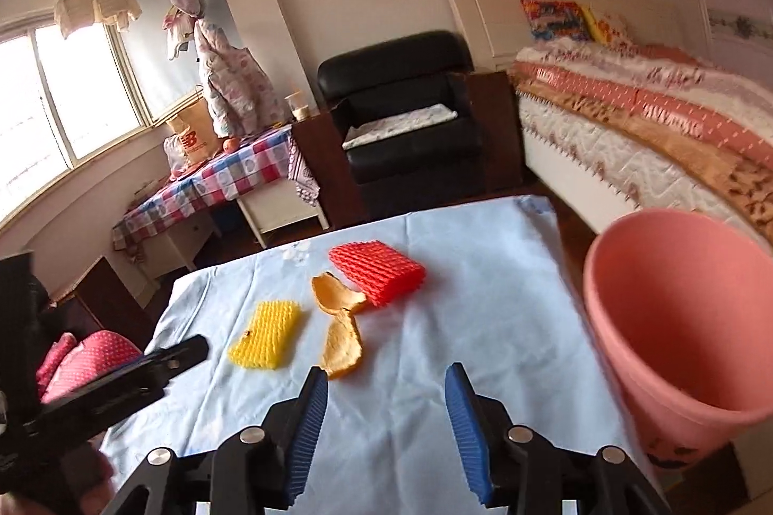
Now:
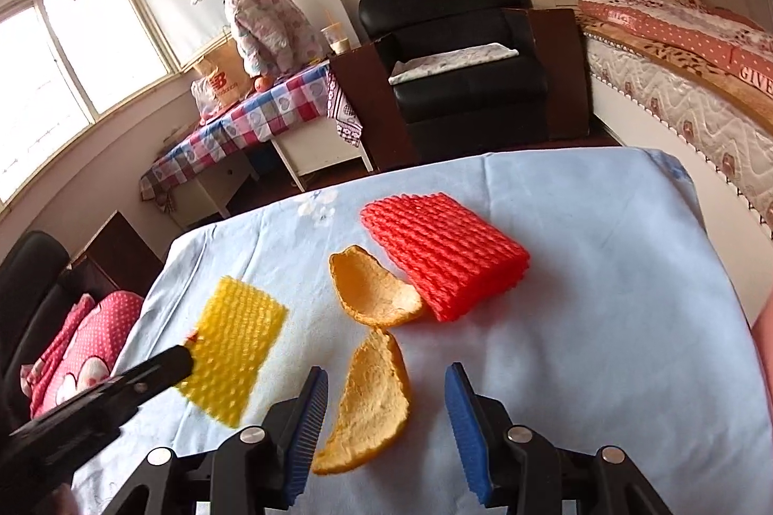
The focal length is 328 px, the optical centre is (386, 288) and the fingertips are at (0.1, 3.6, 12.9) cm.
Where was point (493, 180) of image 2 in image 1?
[411, 230]
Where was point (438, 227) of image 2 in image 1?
[374, 258]
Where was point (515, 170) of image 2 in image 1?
[425, 222]
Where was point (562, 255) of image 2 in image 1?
[450, 269]
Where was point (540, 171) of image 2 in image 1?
[442, 221]
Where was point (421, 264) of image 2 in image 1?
[364, 276]
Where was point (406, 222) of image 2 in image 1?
[356, 256]
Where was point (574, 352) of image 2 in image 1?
[453, 317]
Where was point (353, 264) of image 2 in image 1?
[325, 283]
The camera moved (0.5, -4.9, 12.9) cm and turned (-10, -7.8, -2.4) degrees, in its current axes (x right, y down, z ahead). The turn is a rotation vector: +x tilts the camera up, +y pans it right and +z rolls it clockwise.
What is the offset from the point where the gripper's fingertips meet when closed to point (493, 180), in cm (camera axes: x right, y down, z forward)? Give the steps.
In image 1: (411, 230)
Lens distortion: too large to triangulate
Depth ≈ 22.0 cm
Right of the camera ≈ 7.8 cm
Down from the camera ≈ -7.9 cm
From the fingertips = (right, down, depth) - fingertips = (7.8, -7.9, 22.0) - (0.1, 3.6, 12.9) = (7.7, -11.5, 9.1) cm
Would the fingertips close on that exact spot? no
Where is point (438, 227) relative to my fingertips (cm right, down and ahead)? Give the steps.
In image 1: (374, 258)
Lens distortion: small
Without the rotation = (374, 258) rotated by (10, 7.8, 2.4) degrees = (422, 199)
Shift in y = 199 - 227 = -28 px
Pixels from centre = 199 - 288 = -89 px
Depth = (focal length × move down - pixels from centre × move ahead) / shift = (328 × (-4.9) - (-89) × 12.9) / (-28) = (-1607.2 - (-1148.1)) / (-28) = -459.1 / (-28) = 16.4 cm
Right of the camera = (x - centre x) × depth / focal length = (438 - 386) × 16.4 / 328 = 2.6 cm
Down from the camera = (y - centre y) × depth / focal length = (227 - 288) × 16.4 / 328 = -3.0 cm
From the fingertips = (right, down, depth) - fingertips = (2.6, -3.0, 16.4) - (0.1, 3.6, 12.9) = (2.5, -6.6, 3.5) cm
Would the fingertips close on that exact spot? no
